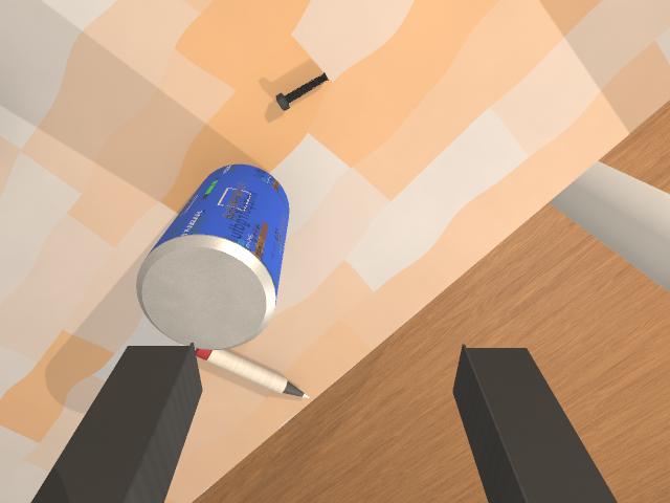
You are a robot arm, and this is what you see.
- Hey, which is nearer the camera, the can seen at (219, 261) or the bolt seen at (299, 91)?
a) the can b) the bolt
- a
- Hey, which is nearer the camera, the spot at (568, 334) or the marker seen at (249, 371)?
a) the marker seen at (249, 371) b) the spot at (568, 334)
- a
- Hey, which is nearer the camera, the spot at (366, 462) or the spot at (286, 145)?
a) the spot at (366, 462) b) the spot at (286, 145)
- b
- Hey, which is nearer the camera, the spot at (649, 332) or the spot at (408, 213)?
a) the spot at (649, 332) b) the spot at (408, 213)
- b
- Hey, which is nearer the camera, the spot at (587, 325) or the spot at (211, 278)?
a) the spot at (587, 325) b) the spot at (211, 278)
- b
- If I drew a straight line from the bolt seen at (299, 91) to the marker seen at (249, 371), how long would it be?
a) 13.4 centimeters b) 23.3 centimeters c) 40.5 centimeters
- b
